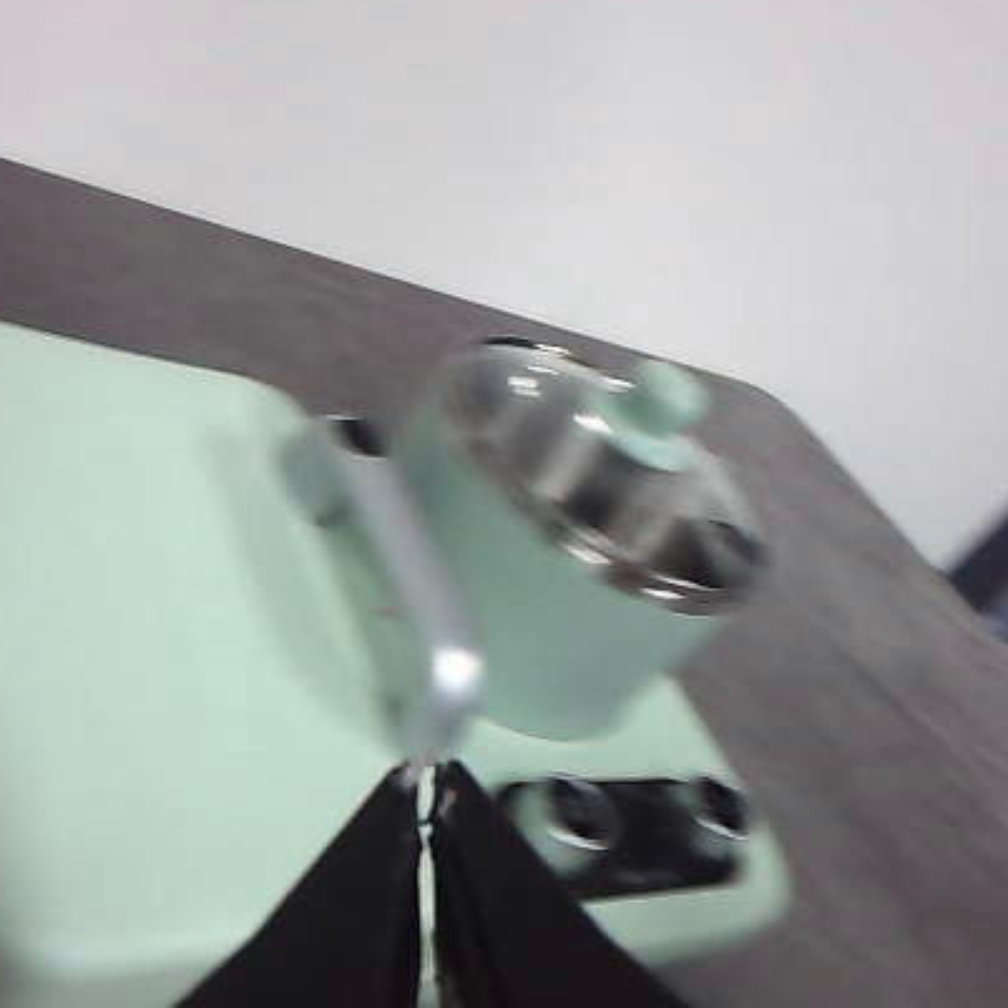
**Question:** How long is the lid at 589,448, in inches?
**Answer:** 5.8

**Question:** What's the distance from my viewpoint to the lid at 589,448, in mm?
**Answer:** 448

